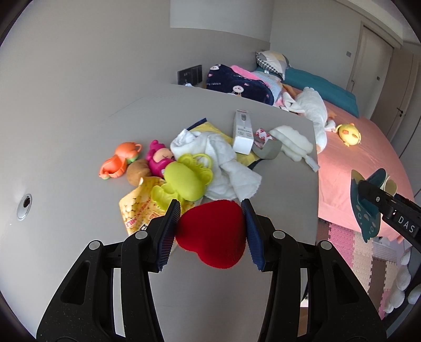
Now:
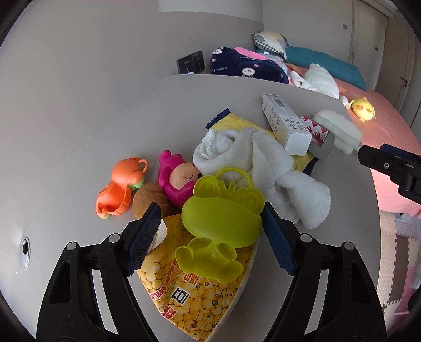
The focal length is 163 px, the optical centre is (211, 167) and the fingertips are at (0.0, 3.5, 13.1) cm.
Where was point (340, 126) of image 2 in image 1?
[291, 138]
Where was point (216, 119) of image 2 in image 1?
[195, 124]
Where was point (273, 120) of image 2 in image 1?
[234, 129]
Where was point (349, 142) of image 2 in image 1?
[296, 152]
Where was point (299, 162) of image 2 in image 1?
[244, 159]
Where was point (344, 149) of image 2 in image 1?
[293, 156]
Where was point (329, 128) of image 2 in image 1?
[280, 139]
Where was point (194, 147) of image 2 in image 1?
[172, 139]
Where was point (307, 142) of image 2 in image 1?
[250, 144]
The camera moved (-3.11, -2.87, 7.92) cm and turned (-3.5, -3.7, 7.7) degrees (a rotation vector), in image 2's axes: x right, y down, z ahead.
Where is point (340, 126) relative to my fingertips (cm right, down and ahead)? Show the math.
Same point in image 1: (291, 138)
Lens distortion: too large to triangulate
Estimated depth ≈ 17.8 cm
Right of the camera ≈ 19.0 cm
Down from the camera ≈ -6.1 cm
From the fingertips = (right, down, depth) - fingertips = (19.0, -6.1, 17.8) - (0.0, 3.5, 13.1) = (19.0, -9.6, 4.7) cm
Between the fingers? no
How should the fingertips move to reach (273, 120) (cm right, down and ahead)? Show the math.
Same point in image 1: (234, 129)
Lens distortion: too large to triangulate
Estimated depth ≈ 19.0 cm
Right of the camera ≈ 7.8 cm
Down from the camera ≈ -6.0 cm
From the fingertips = (right, down, depth) - fingertips = (7.8, -6.0, 19.0) - (0.0, 3.5, 13.1) = (7.8, -9.5, 5.9) cm
Between the fingers? no
